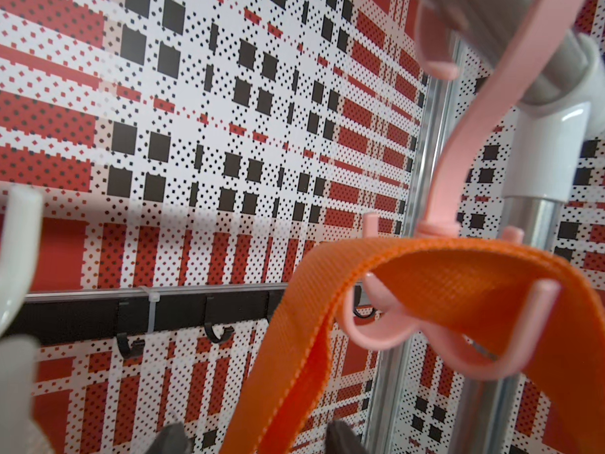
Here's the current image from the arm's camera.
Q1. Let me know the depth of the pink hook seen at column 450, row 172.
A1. 106 mm or so.

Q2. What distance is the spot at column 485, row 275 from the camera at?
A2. 90 mm or so.

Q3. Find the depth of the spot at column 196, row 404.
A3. I'd say 365 mm.

